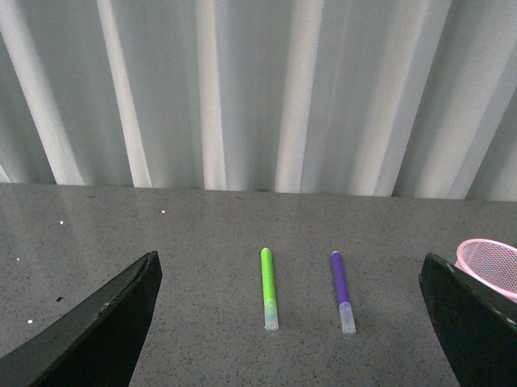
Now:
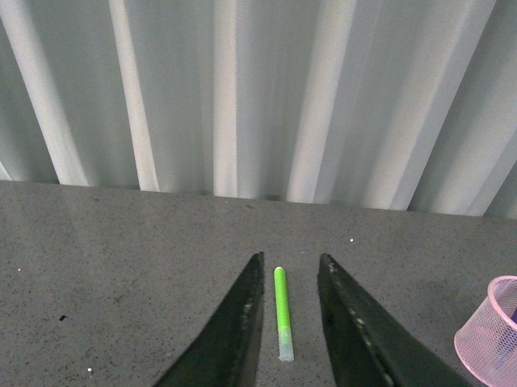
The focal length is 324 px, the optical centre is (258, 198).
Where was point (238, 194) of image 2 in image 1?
[228, 187]
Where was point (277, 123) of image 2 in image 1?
[261, 117]
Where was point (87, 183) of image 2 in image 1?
[83, 182]
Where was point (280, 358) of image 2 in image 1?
[266, 327]
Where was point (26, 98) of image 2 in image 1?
[23, 103]
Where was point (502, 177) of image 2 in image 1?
[478, 160]
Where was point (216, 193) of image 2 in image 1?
[206, 187]
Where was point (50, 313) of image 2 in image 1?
[47, 295]
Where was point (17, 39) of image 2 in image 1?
[13, 46]
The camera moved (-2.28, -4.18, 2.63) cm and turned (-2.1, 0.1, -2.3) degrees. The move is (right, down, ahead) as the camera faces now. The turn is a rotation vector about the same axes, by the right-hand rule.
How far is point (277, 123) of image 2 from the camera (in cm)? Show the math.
Match in image 1: (261, 117)
Lens distortion: small
Corrected for the turn = (261, 117) rotated by (2.1, -0.1, 2.3) degrees = (264, 104)
Parallax in y = 104 - 123 = -19 px
Pixels from centre = 104 - 198 = -94 px
Depth = (focal length * move down - pixels from centre * move ahead) / parallax = (324 * (-4.18) - (-94) * 2.63) / (-19) = (-1354.32 - (-247.22)) / (-19) = -1107.1 / (-19) = 58.3 cm
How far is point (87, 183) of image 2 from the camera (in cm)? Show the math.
Match in image 1: (83, 182)
Lens distortion: small
Corrected for the turn = (83, 182) rotated by (2.1, -0.1, 2.3) degrees = (83, 163)
Parallax in y = 163 - 183 = -20 px
Pixels from centre = 163 - 198 = -35 px
Depth = (focal length * move down - pixels from centre * move ahead) / parallax = (324 * (-4.18) - (-35) * 2.63) / (-20) = (-1354.32 - (-92.05)) / (-20) = -1262.27 / (-20) = 63.1 cm
